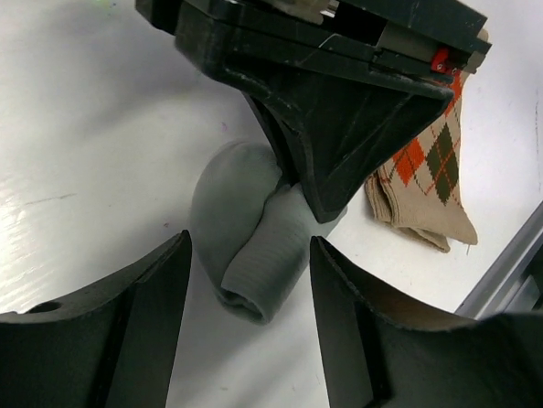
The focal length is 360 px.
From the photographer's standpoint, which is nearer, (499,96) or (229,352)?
(229,352)

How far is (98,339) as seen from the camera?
0.223 feet

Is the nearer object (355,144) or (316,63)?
(316,63)

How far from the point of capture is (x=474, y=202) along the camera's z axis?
10.88 inches

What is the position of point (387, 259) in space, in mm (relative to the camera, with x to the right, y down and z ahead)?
(73, 35, 226)

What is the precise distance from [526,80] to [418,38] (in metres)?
0.31

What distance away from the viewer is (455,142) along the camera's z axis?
25.6cm

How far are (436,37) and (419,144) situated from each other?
0.490 ft

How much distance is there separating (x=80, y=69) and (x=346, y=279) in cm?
14.1

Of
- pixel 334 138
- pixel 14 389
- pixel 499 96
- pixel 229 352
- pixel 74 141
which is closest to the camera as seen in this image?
pixel 14 389

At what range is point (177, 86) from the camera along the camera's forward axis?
0.567 ft

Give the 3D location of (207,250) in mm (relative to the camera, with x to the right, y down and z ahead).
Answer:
(-29, 21, 164)

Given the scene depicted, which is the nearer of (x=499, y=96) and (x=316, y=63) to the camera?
(x=316, y=63)

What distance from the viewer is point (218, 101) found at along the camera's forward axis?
0.18 meters

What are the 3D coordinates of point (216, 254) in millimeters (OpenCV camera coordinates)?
(-25, 23, 162)

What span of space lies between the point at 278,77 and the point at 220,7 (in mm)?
26

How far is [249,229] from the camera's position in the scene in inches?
6.45

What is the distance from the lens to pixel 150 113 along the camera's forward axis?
16.5cm

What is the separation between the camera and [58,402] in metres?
0.06

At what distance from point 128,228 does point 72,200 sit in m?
0.03

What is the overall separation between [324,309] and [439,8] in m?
0.09

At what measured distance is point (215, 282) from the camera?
162 mm

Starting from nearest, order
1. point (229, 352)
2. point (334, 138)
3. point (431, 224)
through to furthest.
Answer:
1. point (334, 138)
2. point (229, 352)
3. point (431, 224)
